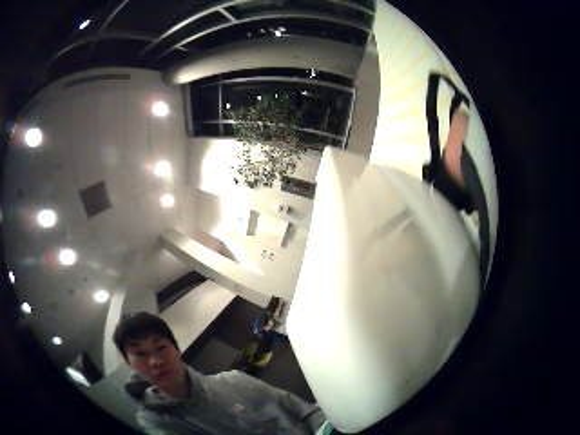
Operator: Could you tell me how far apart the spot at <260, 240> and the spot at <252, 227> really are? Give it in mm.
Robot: 429
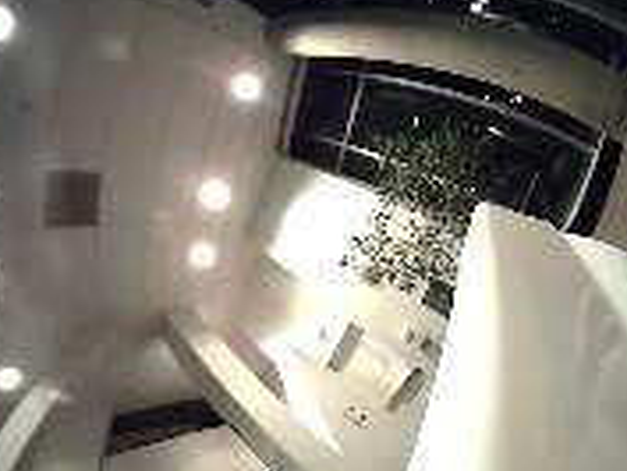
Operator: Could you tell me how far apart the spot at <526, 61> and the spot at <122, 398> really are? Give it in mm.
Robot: 6687
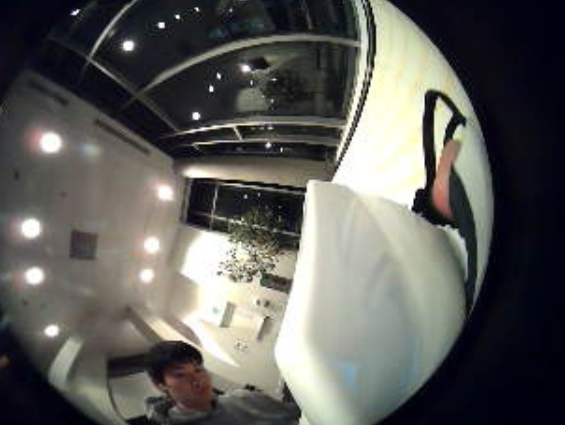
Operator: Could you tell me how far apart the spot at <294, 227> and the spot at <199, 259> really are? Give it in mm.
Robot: 2627
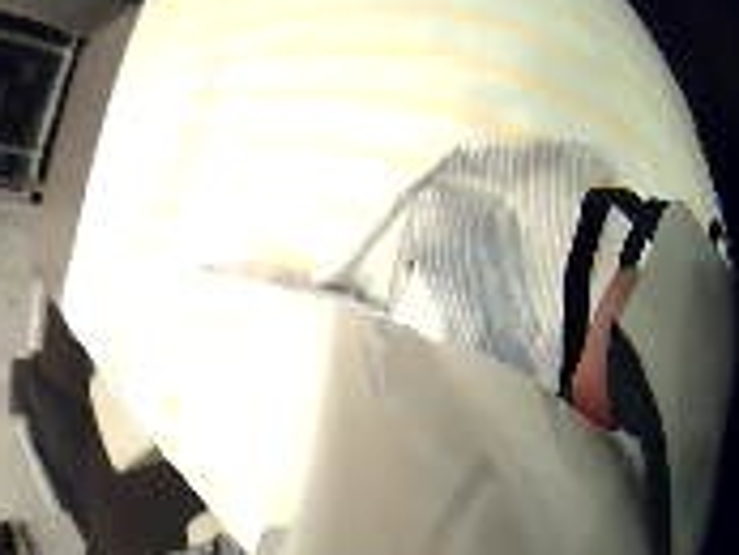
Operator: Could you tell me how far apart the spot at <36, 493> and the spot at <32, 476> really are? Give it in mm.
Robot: 228
